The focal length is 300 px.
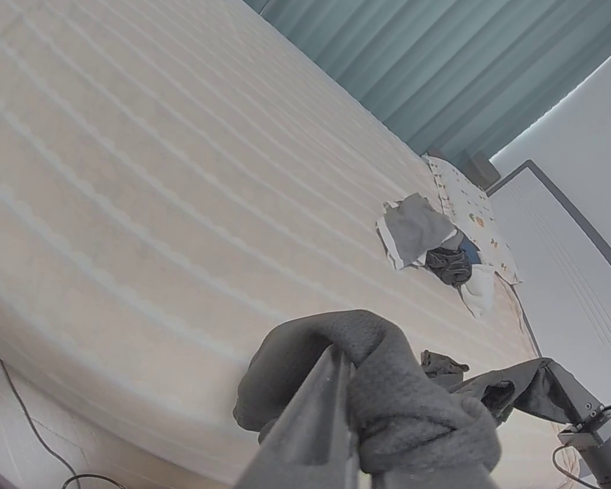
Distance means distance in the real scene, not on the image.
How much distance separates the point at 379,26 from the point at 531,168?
1.176m

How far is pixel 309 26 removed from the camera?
4.720 feet

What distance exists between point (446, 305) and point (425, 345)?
0.208 meters

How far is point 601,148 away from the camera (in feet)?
3.199

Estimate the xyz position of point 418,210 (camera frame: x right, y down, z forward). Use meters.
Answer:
(0.281, -0.080, 0.719)

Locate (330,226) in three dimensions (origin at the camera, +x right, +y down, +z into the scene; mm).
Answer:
(49, -35, 606)

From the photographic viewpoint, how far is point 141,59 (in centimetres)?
49.2

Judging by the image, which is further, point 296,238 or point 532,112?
point 532,112

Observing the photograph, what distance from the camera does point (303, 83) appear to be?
1.006m

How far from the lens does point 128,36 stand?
49.7 cm

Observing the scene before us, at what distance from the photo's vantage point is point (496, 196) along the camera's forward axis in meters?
1.485

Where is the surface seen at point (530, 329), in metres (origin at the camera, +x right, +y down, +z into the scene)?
(0.834, 0.360, 0.964)

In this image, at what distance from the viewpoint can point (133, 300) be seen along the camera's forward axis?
307 mm

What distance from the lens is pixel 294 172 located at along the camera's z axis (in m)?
0.632

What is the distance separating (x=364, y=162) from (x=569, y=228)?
3.113ft

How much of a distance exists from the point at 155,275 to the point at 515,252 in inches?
55.64

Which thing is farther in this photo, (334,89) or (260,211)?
(334,89)

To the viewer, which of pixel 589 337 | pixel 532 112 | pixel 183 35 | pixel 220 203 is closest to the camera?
pixel 220 203

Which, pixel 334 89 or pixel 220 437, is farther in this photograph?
pixel 334 89

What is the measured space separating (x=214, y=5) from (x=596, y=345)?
5.876 feet

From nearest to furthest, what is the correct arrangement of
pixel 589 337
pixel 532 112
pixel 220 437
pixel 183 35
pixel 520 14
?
1. pixel 220 437
2. pixel 183 35
3. pixel 589 337
4. pixel 520 14
5. pixel 532 112

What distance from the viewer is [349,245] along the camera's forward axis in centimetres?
61.2

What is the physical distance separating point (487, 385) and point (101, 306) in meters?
0.354
